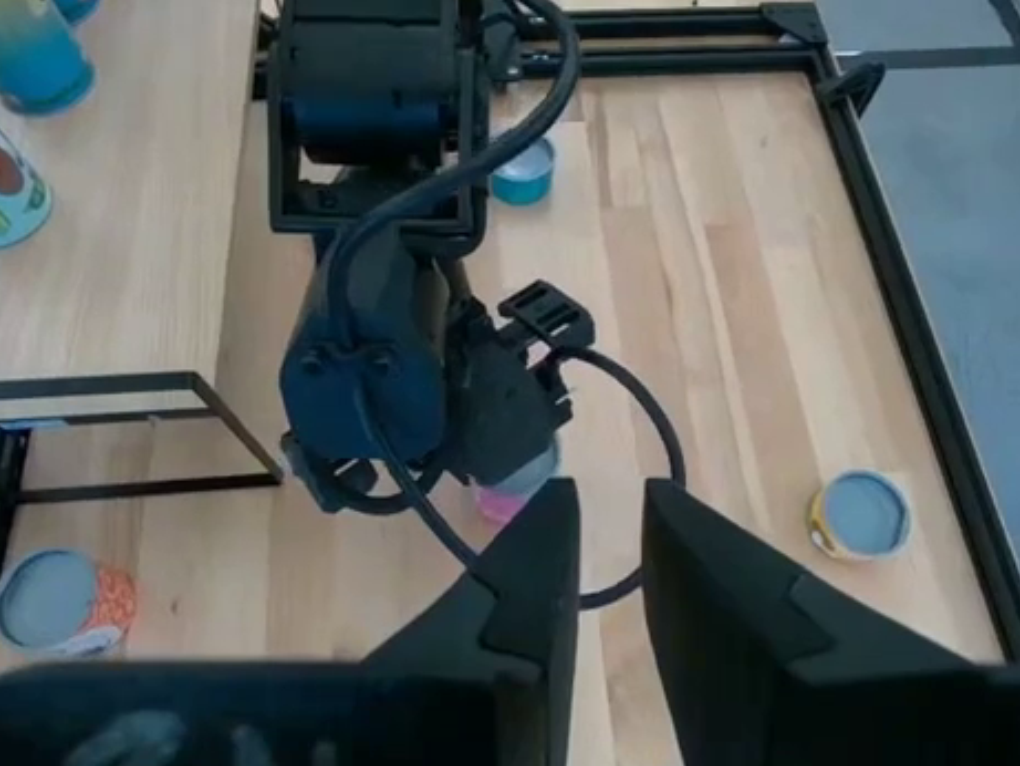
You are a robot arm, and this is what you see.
[request] Scanning the image right to left, which of the small round metal can near 861,521 or the teal-sided can near 21,60 would the arm reach last?
[a] the small round metal can [b] the teal-sided can
[reply] [b]
[request] In the camera view, does sliding the small round metal can near 861,521 away from the teal-sided can near 21,60 mean moving it left or right?
[a] left [b] right
[reply] [b]
[request] Which has less clearance from the photo's top edge, the teal-sided can near 21,60 or the small round metal can near 861,521?
[a] the small round metal can [b] the teal-sided can
[reply] [b]
